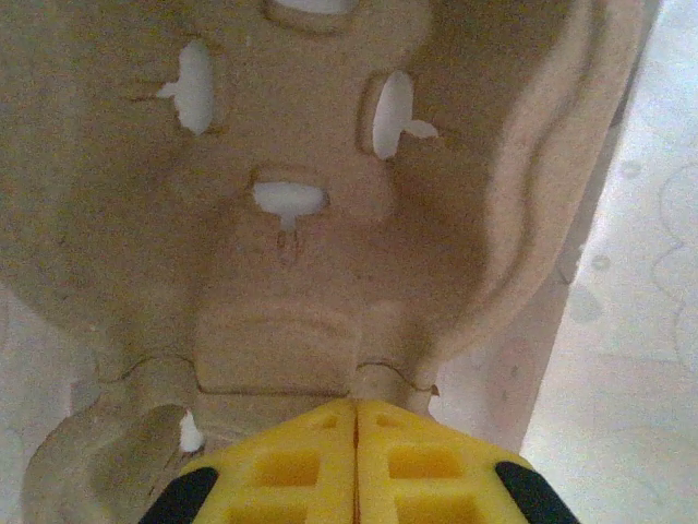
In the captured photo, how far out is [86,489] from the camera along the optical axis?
0.322 ft

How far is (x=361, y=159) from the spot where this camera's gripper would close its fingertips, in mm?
61

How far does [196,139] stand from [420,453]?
0.080 metres

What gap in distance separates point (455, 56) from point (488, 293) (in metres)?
0.045

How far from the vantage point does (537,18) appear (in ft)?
0.215

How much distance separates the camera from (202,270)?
8.9 centimetres

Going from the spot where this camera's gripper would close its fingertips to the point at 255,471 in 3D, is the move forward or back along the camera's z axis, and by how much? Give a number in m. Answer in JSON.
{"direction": "back", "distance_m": 0.028}

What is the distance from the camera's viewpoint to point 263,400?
3.54 inches

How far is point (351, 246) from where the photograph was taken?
0.101m

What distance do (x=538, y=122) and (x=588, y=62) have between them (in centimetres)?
1.1

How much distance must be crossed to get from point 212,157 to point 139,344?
4.4cm

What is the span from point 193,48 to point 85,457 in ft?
0.299

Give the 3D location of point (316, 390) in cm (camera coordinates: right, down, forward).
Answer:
(-0.7, 2.7, 9.0)

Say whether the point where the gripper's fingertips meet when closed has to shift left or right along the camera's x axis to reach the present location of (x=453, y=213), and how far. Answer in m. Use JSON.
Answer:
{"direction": "right", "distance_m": 0.019}

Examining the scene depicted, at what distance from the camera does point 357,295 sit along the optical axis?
9.0cm

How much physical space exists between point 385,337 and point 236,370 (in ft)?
0.102

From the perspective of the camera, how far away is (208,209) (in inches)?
3.91

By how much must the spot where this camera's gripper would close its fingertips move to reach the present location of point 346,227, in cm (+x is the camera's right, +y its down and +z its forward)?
(-0.2, -4.3, 1.2)

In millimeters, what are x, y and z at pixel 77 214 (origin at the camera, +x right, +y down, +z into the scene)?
(-52, -9, 81)

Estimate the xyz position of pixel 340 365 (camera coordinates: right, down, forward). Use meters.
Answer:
(-0.002, 0.021, 0.088)

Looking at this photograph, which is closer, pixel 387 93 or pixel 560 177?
pixel 560 177

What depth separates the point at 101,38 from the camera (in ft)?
0.248

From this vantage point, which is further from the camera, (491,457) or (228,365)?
(228,365)

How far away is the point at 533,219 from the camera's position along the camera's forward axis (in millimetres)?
76
